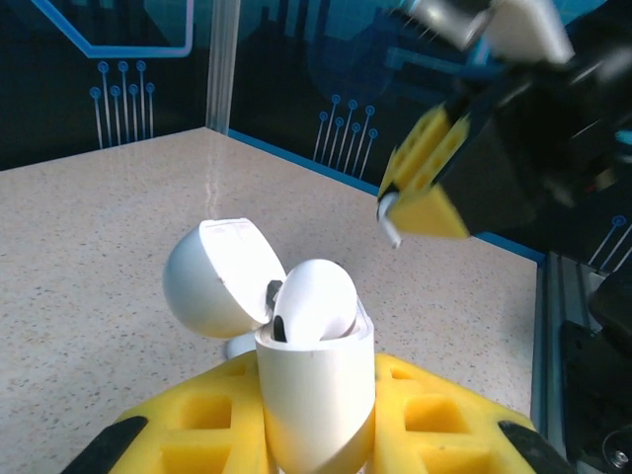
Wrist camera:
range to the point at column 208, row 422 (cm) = 6.9
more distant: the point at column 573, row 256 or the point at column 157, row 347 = point at column 573, row 256
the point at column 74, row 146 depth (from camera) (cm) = 63.4
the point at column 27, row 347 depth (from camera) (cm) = 30.9
